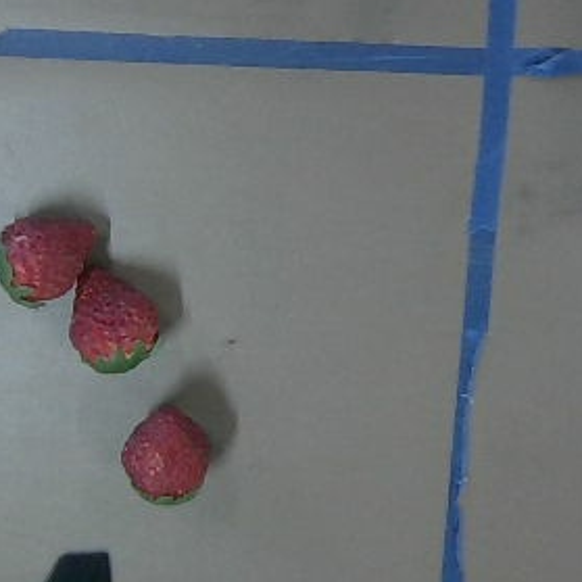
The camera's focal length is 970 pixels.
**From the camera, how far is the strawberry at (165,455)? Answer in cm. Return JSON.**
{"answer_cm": 34.8}

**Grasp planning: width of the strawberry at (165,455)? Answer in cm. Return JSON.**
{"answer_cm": 3.1}

